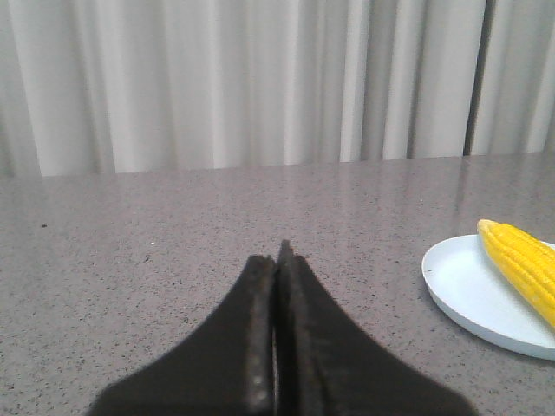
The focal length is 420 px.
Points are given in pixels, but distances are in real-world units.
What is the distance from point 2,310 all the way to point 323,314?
41.9cm

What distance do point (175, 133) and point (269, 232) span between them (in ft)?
1.05

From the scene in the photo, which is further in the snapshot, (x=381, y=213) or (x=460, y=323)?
(x=381, y=213)

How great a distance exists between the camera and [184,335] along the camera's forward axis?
361 millimetres

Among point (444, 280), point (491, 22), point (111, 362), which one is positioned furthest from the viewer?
point (491, 22)

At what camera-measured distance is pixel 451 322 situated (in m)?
0.37

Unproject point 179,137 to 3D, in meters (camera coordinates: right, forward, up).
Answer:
(-0.177, 0.760, 0.092)

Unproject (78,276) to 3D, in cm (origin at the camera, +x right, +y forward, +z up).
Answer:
(-21.0, 45.1, -9.2)

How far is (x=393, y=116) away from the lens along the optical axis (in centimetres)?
79.2

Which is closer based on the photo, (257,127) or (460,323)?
(460,323)

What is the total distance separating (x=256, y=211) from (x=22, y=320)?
12.03 inches

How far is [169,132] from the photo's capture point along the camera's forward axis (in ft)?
2.48

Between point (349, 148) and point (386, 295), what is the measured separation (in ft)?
1.42

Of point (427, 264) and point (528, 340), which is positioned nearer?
point (528, 340)

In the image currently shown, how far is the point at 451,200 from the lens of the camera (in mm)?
621

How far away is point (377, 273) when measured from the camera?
0.45m

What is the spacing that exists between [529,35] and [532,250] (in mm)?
544

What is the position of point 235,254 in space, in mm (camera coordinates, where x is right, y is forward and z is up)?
(-49, 488, -75)

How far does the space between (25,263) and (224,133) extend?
0.38m

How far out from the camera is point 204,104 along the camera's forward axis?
0.74 m

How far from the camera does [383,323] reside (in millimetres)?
372

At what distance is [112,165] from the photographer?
30.17 inches

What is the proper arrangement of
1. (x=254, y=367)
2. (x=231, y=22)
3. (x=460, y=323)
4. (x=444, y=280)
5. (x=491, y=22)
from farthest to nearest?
(x=491, y=22), (x=231, y=22), (x=444, y=280), (x=460, y=323), (x=254, y=367)
